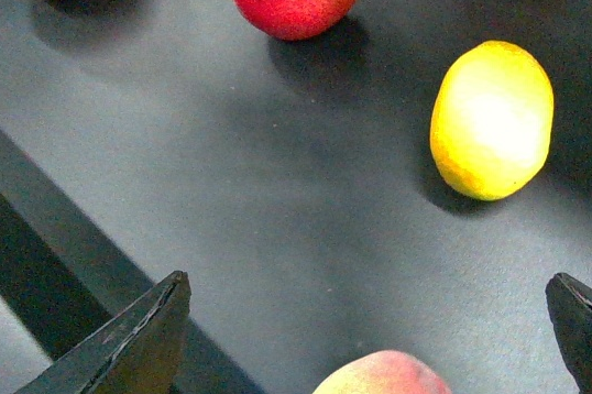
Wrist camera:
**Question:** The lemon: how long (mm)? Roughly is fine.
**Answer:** 76

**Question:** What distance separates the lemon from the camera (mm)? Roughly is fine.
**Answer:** 191

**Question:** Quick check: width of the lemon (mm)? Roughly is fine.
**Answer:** 52

